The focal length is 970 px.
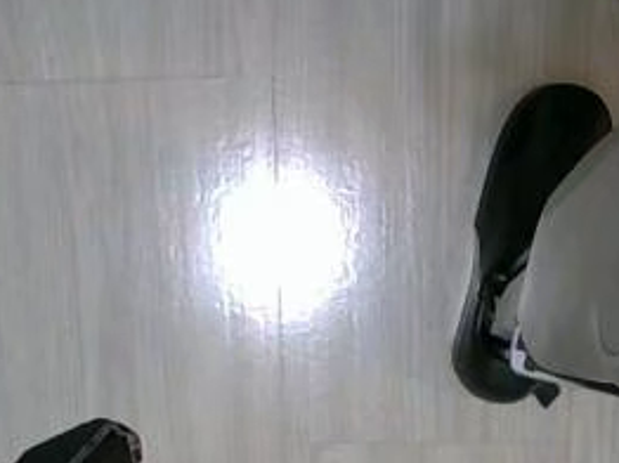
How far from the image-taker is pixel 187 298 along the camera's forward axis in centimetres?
64.4

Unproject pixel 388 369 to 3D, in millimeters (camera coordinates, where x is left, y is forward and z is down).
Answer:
(-53, 634, 92)

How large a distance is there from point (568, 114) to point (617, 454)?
228 millimetres

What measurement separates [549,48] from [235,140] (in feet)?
0.657

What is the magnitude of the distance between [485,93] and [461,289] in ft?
0.403

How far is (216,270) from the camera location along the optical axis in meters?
0.638

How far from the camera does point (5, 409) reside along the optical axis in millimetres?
672

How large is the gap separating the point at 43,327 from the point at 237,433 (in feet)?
0.490

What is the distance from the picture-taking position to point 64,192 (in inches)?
25.28

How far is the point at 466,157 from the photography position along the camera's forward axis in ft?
1.986

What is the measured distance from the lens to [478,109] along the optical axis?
0.600 m

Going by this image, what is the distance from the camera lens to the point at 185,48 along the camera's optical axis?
617 millimetres

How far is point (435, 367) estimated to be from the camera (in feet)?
2.067

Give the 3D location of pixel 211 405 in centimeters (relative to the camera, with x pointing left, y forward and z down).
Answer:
(6.7, 65.4, 11.9)

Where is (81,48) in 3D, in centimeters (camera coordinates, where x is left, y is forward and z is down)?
(14.1, 62.5, -11.2)

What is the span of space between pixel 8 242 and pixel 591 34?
39.3 centimetres

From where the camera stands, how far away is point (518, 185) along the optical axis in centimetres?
57.8

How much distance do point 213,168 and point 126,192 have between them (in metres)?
0.060
